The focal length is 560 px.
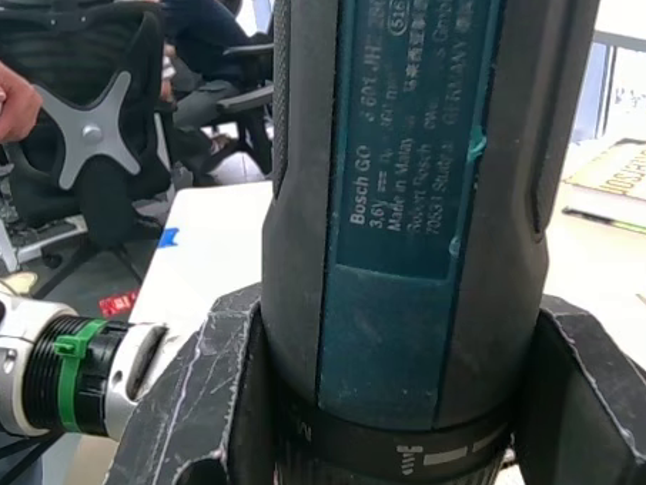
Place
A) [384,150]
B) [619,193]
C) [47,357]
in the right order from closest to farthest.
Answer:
1. [384,150]
2. [47,357]
3. [619,193]

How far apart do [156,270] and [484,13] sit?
49.2 centimetres

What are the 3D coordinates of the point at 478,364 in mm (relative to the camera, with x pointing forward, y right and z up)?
(67, 19, -15)

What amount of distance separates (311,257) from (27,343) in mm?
248

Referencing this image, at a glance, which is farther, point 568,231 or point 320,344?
point 568,231

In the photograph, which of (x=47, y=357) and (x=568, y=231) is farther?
(x=568, y=231)

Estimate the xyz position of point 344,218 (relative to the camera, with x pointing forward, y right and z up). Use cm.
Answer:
(6.2, 0.2, 0.3)

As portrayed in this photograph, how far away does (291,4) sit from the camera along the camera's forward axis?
6.0 cm

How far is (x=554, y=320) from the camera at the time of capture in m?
0.072

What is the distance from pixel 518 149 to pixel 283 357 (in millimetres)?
38

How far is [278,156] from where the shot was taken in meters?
0.065

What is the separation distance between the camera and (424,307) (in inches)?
2.47

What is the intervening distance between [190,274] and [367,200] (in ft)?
1.508

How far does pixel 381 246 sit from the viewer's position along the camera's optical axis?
0.061m

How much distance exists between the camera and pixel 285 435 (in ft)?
0.258

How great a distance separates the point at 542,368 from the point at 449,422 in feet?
0.047

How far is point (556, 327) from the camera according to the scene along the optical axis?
71mm

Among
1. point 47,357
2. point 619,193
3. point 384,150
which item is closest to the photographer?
point 384,150

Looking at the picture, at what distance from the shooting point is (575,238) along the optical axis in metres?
0.488

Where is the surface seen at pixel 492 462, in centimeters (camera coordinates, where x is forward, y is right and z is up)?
(7.9, 2.4, -3.1)

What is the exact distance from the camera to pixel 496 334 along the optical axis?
0.217 ft

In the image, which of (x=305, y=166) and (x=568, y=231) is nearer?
(x=305, y=166)
